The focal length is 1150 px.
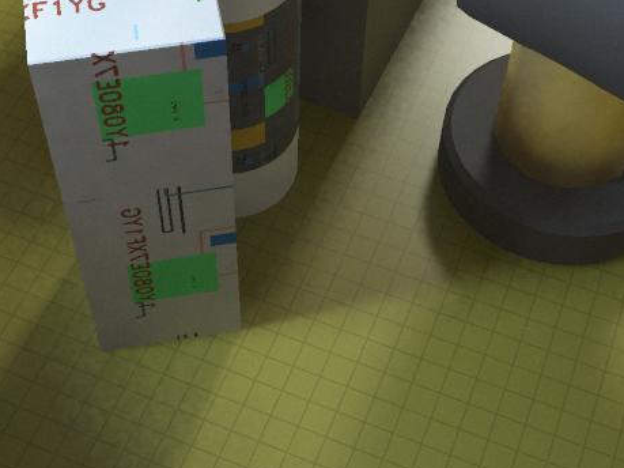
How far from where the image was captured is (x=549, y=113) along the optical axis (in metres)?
0.56

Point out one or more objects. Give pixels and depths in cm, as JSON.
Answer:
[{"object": "box", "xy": [137, 123], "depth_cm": 43.9}]

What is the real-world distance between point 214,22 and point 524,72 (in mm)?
200

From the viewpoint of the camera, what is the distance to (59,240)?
0.61 metres

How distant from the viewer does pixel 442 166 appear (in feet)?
2.07

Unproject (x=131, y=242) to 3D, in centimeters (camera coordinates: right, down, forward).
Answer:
(-8.0, 0.4, 50.4)

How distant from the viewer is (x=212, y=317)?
571mm

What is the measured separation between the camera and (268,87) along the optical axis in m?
0.55

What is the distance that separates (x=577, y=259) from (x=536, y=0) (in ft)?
0.53

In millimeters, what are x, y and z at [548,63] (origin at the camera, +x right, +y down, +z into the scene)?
(111, -80, 537)

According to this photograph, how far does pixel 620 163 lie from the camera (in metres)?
0.59

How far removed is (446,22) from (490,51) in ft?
0.11

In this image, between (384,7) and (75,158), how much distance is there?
242 millimetres

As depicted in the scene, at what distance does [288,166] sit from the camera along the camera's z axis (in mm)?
619

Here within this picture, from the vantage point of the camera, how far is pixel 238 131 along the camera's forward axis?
56.5 cm
